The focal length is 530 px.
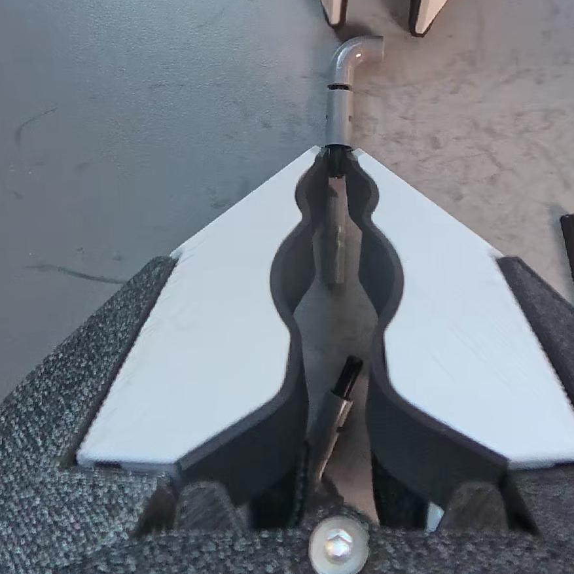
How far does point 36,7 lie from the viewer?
158 millimetres

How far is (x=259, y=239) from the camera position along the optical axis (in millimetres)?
100

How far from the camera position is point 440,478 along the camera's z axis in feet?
0.241

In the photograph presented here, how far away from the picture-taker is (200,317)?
0.086 m

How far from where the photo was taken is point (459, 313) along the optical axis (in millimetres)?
83

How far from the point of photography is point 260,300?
8.8 cm

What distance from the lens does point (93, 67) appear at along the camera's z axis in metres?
0.157

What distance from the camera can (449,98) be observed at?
146 millimetres

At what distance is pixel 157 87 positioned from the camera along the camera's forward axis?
156 millimetres
